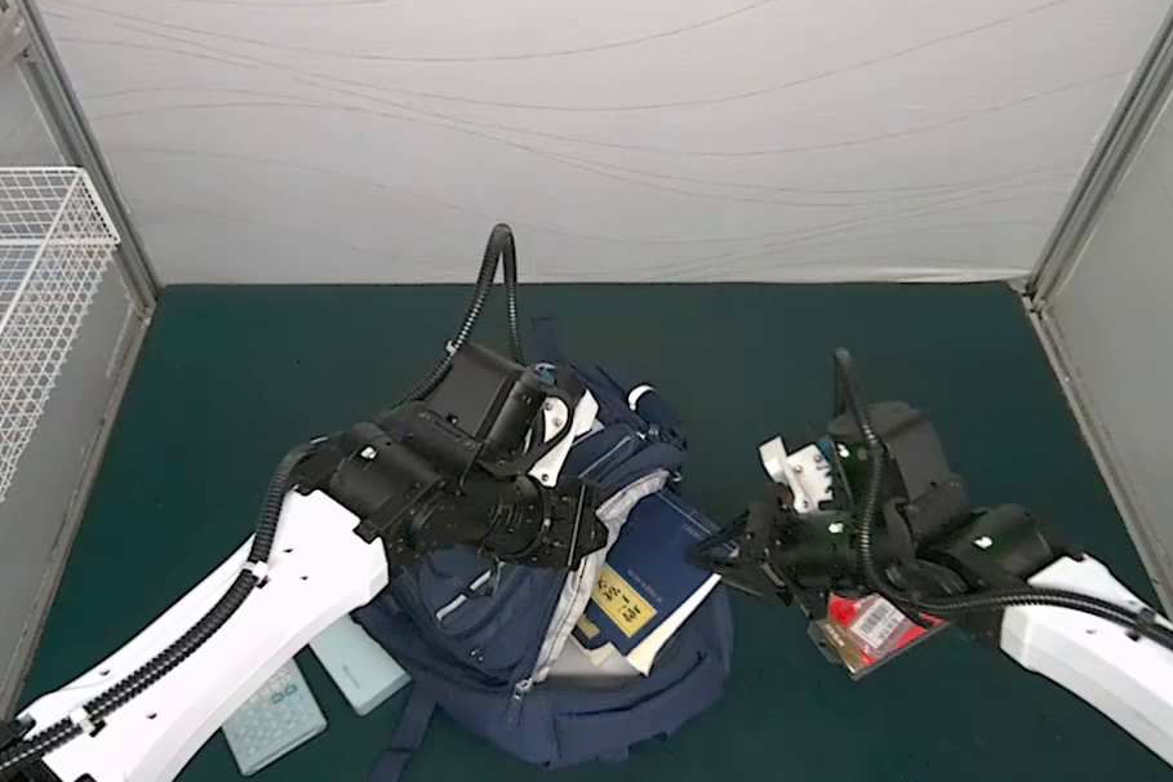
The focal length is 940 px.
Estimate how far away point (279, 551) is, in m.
0.494
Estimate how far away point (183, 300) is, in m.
1.253
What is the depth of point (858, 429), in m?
0.618
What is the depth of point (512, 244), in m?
0.676
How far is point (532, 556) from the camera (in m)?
0.668
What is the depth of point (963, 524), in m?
0.633
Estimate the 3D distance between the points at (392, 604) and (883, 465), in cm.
47.5
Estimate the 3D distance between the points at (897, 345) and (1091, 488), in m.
0.273
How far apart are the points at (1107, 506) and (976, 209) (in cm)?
38.9
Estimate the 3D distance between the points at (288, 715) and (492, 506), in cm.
39.0
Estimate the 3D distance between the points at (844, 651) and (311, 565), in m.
0.600
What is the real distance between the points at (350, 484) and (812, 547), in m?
0.346
